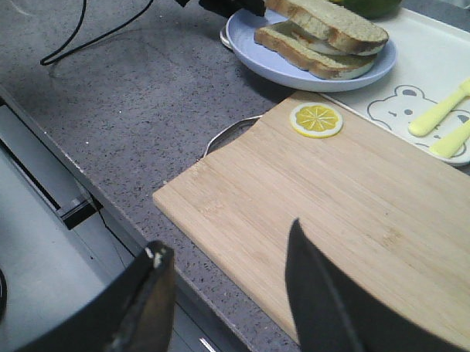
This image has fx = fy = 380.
[INFO] lateral correction for the cutting board at column 381, row 205: right: 14.4 cm
[INFO] the cutting board at column 381, row 205 ahead of fingertips along the gripper's pointing direction: 22.1 cm
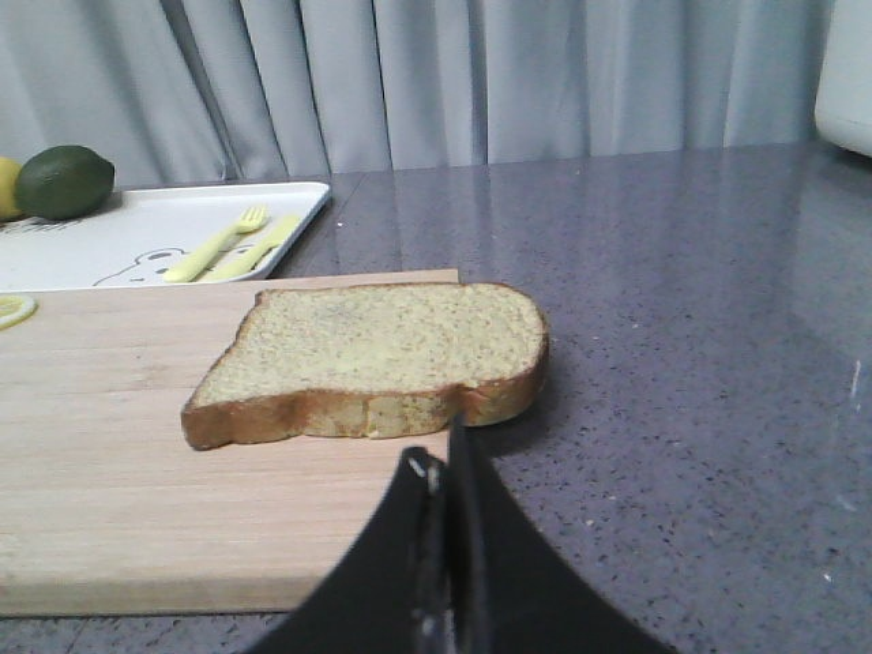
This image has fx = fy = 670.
[INFO] lateral correction for the cutting board at column 123, row 521: left: 10.6 cm
[INFO] the cutting board at column 123, row 521 ahead of fingertips along the gripper's pointing direction: 8.7 cm
